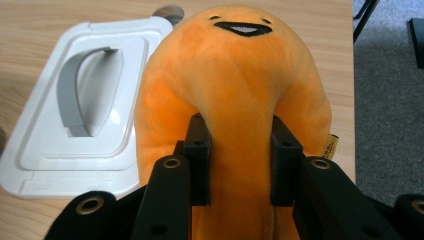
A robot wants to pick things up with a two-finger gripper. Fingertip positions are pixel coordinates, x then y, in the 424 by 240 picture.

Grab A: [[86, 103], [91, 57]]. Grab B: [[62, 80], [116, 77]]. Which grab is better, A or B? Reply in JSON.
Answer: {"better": "B", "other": "finger_hits_object"}

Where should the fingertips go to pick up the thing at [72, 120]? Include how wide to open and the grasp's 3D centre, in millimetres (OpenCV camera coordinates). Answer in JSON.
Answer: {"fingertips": [[52, 106], [115, 78]], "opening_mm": 75, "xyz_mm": [-142, -30, 242]}

